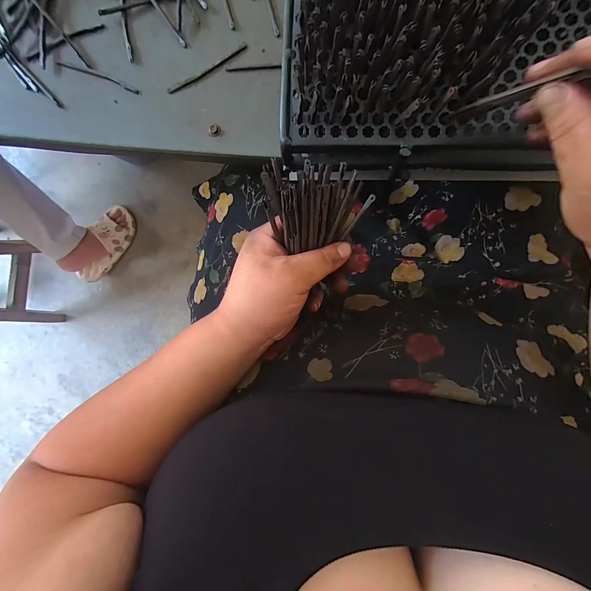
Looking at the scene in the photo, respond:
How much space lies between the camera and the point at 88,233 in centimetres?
76.4

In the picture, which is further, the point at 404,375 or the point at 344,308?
the point at 344,308

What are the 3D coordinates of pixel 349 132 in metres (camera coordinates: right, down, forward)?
(0.041, -0.123, 0.211)

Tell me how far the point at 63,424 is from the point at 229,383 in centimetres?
14.2

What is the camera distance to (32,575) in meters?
0.146

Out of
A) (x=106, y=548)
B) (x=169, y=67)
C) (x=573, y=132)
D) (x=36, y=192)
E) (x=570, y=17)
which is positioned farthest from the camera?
(x=36, y=192)

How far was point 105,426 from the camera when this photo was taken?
229 mm

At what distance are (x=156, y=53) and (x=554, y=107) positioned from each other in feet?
1.201

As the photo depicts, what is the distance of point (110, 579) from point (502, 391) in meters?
0.283

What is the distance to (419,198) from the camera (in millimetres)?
384

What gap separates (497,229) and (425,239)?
76mm

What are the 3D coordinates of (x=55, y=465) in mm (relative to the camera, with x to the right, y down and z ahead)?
(-187, 132, 218)

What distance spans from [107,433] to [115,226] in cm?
76.2

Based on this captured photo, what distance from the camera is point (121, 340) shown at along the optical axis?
90.1 centimetres

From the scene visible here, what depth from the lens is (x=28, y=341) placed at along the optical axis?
0.891 m

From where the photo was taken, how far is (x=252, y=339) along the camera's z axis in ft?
0.718

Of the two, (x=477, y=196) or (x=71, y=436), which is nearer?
(x=71, y=436)

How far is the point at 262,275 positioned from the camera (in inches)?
8.08

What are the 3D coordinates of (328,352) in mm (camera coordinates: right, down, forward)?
(30, 50, 247)

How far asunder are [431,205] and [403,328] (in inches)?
7.95

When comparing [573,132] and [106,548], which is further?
[106,548]

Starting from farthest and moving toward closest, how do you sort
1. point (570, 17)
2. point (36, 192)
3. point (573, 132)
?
point (36, 192) → point (570, 17) → point (573, 132)

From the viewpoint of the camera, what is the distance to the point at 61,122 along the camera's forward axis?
12.60 inches
